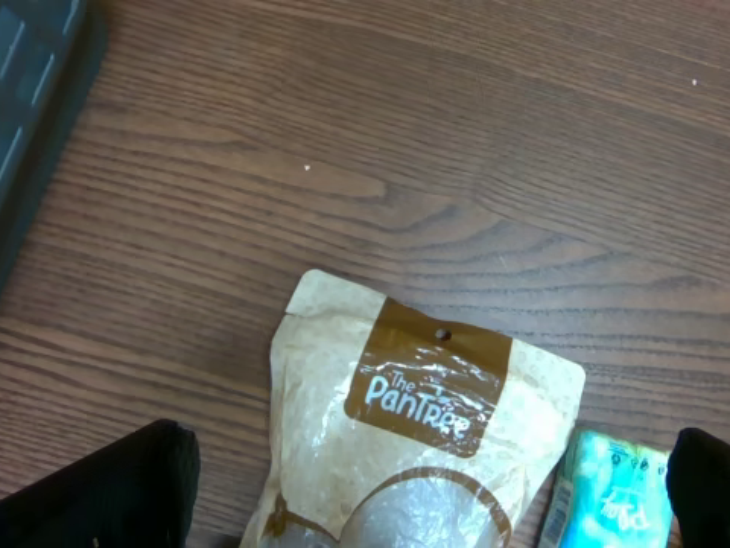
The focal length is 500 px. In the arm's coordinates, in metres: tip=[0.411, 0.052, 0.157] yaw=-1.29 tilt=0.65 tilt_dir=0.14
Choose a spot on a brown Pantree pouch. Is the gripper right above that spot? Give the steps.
Brown Pantree pouch: at (425, 405)
Going straight down, the gripper lands at: (396, 401)
Error right in the picture ≈ 0.014 m
Error up in the picture ≈ -0.002 m
Picture right, in the arm's axes = (cos(yaw), sin(yaw)) = (cos(-1.29), sin(-1.29)) = (0.277, -0.961)
Picture up, in the arm's axes = (-sin(yaw), cos(yaw)) = (0.961, 0.277)
Move = error right × picture right + error up × picture up = 0.014 × (0.277, -0.961) + (-0.002) × (0.961, 0.277) = (0.002, -0.014) m
Target = tip + move = (0.411, 0.052) + (0.002, -0.014) = (0.413, 0.038) m
Distance to move = √(0.002² + (-0.014)²) = 0.014 m
Lined up (within 0.02 m)? 0.014 < 0.02, so yes
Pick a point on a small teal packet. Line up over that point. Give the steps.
Small teal packet: at (612, 512)
Going straight down, the gripper lands at: (396, 401)
Error right in the picture ≈ 0.102 m
Error up in the picture ≈ -0.051 m
Picture right, in the arm's axes = (cos(yaw), sin(yaw)) = (cos(-1.29), sin(-1.29)) = (0.277, -0.961)
Picture up, in the arm's axes = (-sin(yaw), cos(yaw)) = (0.961, 0.277)
Move = error right × picture right + error up × picture up = 0.102 × (0.277, -0.961) + (-0.051) × (0.961, 0.277) = (-0.021, -0.112) m
Target = tip + move = (0.411, 0.052) + (-0.021, -0.112) = (0.390, -0.060) m
Distance to move = √((-0.021)² + (-0.112)²) = 0.114 m
Lined up before the move (within 0.02 m)? 0.114 ≥ 0.02, so no
